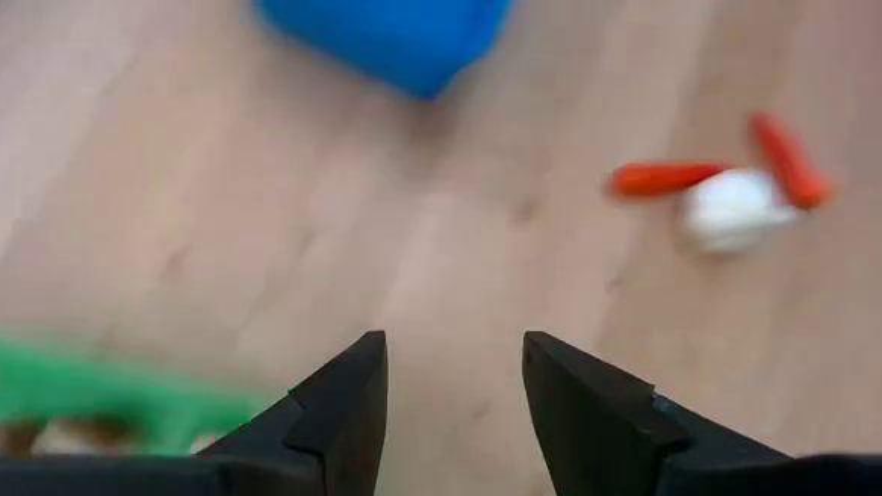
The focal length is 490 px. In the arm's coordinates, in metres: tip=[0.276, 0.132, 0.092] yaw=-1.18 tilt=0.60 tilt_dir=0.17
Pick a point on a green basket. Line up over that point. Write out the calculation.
Green basket: at (61, 396)
Where the gripper would land: (404, 377)
Error right in the image ≈ -0.129 m
Error up in the image ≈ -0.008 m
Image right, in the arm's axes = (cos(yaw), sin(yaw)) = (cos(-1.18), sin(-1.18)) = (0.381, -0.925)
Image up, in the arm's axes = (-sin(yaw), cos(yaw)) = (0.925, 0.381)
Move = error right × image right + error up × image up = -0.129 × (0.381, -0.925) + (-0.008) × (0.925, 0.381) = (-0.057, 0.116) m
New position = tip + move = (0.276, 0.132) + (-0.057, 0.116) = (0.219, 0.248) m
Length of the move = √((-0.057)² + 0.116²) = 0.129 m
Lined up already (within 0.02 m)? 0.129 ≥ 0.02, so no
